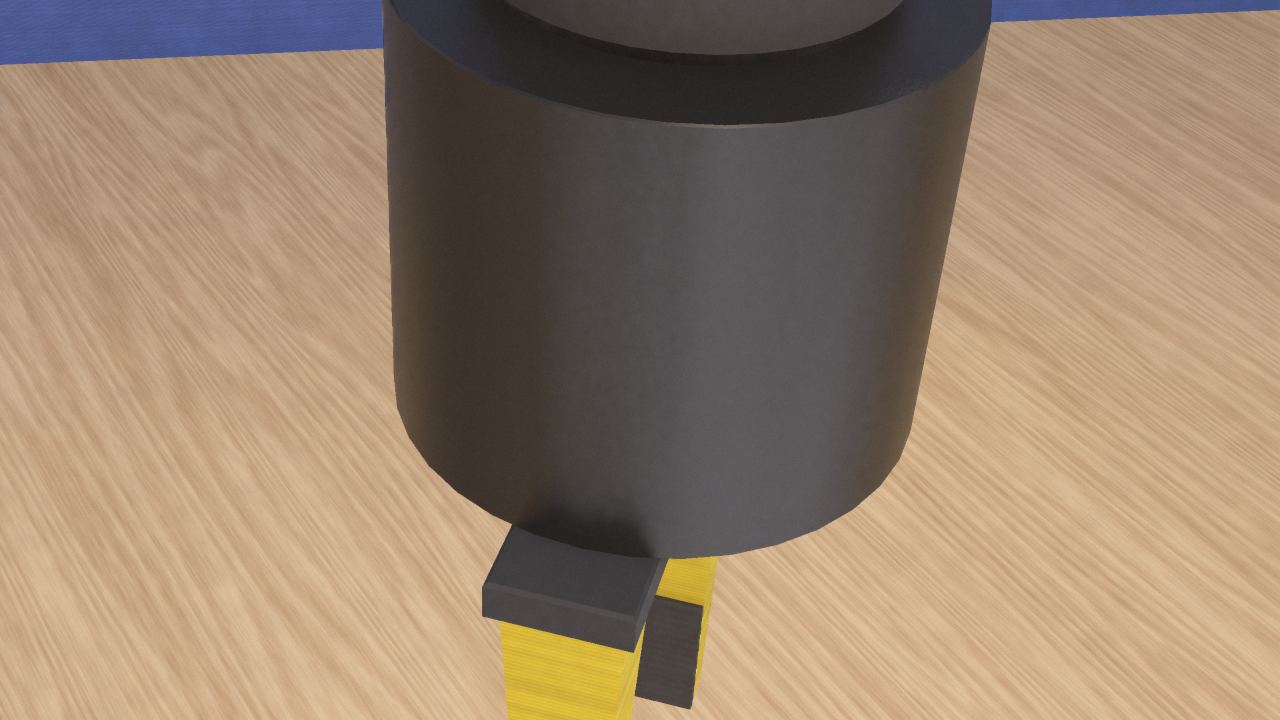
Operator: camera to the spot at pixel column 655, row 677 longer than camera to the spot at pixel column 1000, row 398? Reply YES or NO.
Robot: NO
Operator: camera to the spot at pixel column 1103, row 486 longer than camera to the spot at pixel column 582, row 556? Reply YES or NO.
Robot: YES
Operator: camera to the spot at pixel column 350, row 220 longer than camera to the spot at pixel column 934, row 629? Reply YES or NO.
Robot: YES
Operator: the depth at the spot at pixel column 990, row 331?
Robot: 2.08 m
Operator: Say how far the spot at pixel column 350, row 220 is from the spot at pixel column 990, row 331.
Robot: 0.77 m
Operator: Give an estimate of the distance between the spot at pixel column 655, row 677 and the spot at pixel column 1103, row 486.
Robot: 1.62 m
